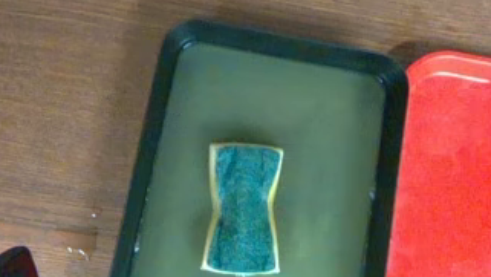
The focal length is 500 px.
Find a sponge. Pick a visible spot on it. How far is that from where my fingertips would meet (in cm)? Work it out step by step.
Where the fingertips would meet: pixel (283, 272), depth ~ 9.5 cm
Sponge: pixel (247, 164), depth ~ 36.3 cm
Forward = object depth - fingertip depth = 36.3 - 9.5 = 26.8 cm
Right of the fingertips ~ -2.9 cm
Down from the fingertips ~ 1.6 cm
Straight-line distance = sqrt(forward**2 + right**2 + down**2) = sqrt(26.8**2 + (-2.9)**2 + 1.6**2) = 27.0 cm
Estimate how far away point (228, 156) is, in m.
0.364
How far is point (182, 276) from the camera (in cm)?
36.8
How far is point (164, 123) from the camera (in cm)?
38.9
